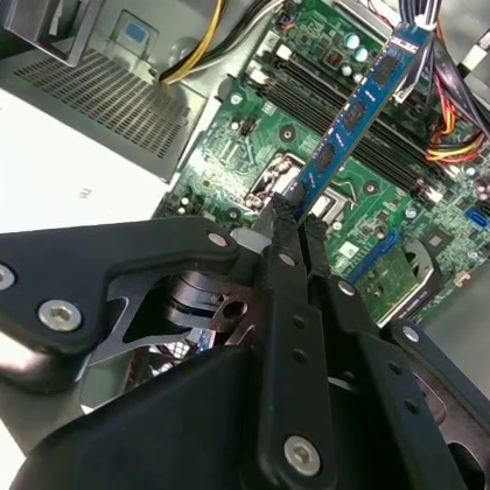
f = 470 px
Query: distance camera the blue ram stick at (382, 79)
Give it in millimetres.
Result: 152 millimetres
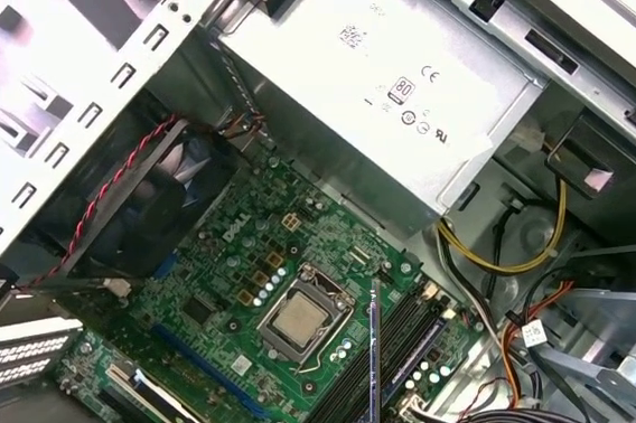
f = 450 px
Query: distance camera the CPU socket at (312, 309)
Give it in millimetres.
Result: 338 millimetres
